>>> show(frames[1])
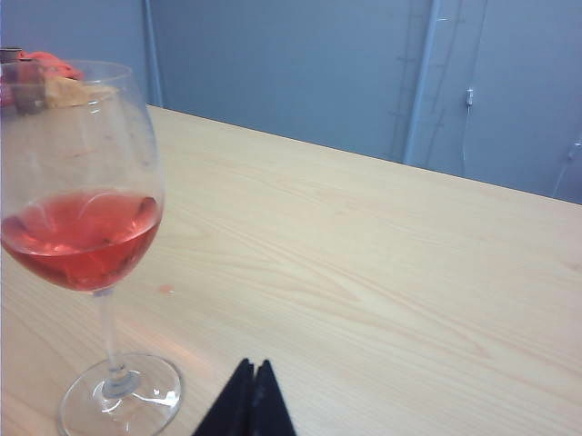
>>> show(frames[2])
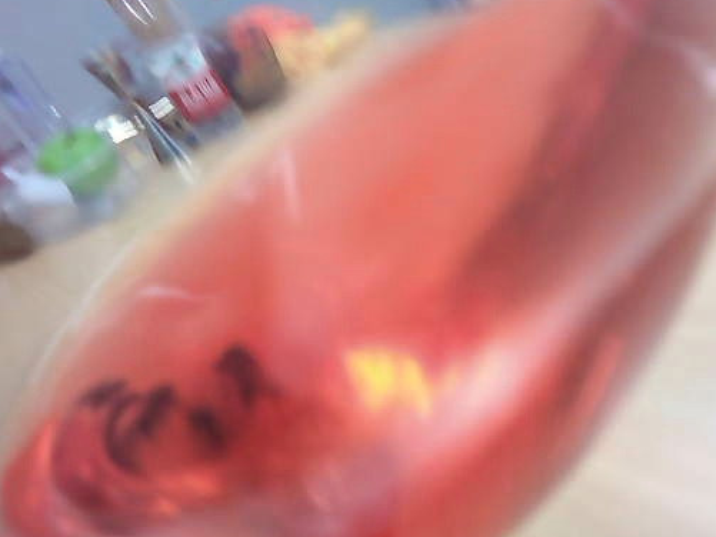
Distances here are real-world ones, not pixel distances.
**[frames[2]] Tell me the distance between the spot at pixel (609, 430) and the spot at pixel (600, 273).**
The vector from the spot at pixel (609, 430) to the spot at pixel (600, 273) has a length of 3.5 inches.

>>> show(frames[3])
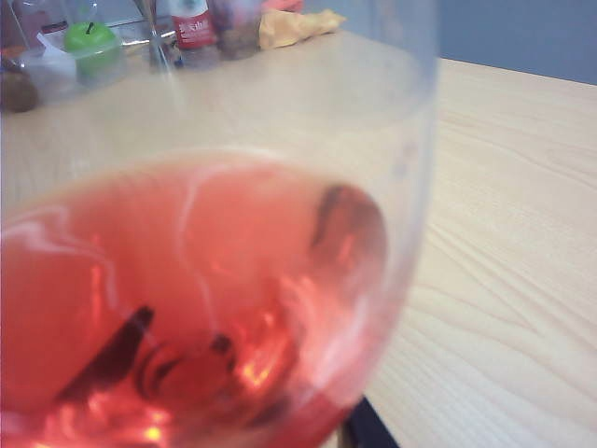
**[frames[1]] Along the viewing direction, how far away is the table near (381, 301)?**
The table near (381, 301) has a depth from the camera of 14.6 inches.

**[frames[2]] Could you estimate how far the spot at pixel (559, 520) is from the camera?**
The spot at pixel (559, 520) lies at roughly 8.7 inches from the camera.

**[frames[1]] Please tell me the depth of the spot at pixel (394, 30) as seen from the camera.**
In camera coordinates, the spot at pixel (394, 30) has a depth of 72.4 inches.

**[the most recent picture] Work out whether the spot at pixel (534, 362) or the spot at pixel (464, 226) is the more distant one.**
Of the two, the spot at pixel (534, 362) and the spot at pixel (464, 226), the farther is the spot at pixel (464, 226).

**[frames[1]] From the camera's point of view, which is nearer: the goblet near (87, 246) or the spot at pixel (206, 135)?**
Out of the goblet near (87, 246) and the spot at pixel (206, 135), closest to the camera is the goblet near (87, 246).

